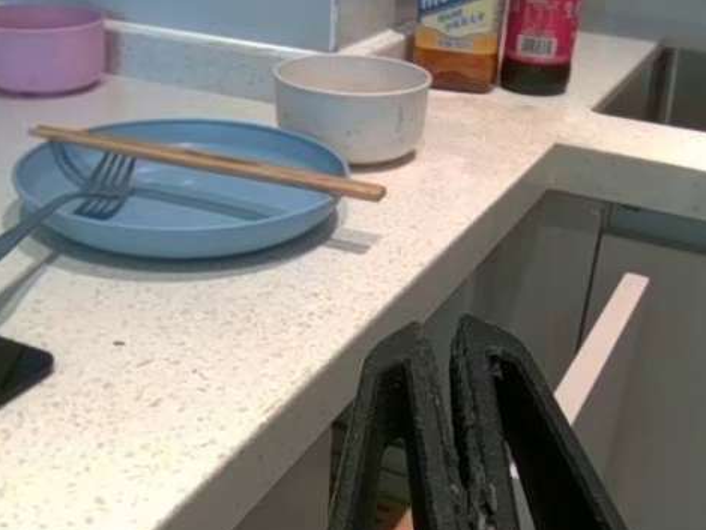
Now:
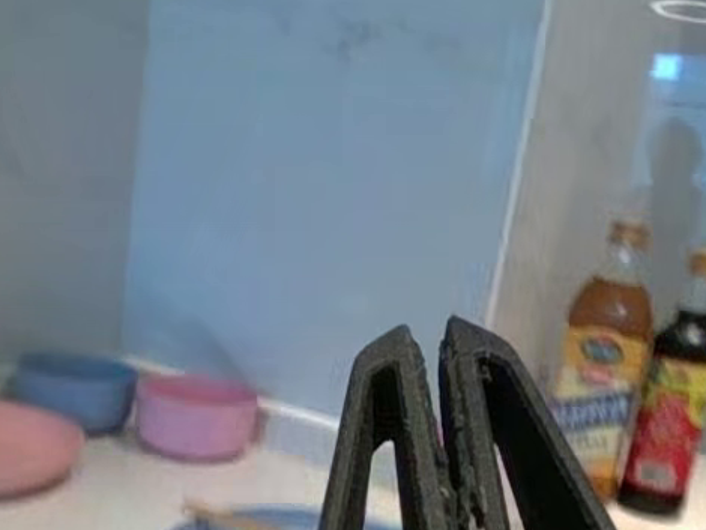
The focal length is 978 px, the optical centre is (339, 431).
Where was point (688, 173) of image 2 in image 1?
out of view
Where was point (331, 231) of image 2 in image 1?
out of view
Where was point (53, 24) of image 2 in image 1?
out of view
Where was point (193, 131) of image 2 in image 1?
out of view
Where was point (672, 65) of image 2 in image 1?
out of view
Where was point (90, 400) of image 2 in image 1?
out of view
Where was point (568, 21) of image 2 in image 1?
out of view
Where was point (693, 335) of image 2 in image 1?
out of view
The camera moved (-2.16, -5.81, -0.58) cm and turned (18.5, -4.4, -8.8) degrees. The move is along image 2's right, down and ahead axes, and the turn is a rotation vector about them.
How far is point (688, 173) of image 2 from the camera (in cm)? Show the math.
In image 1: out of view, so can't triangulate
Depth ~ 114.1 cm
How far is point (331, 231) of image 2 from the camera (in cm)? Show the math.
In image 1: out of view, so can't triangulate
Depth ~ 85.7 cm
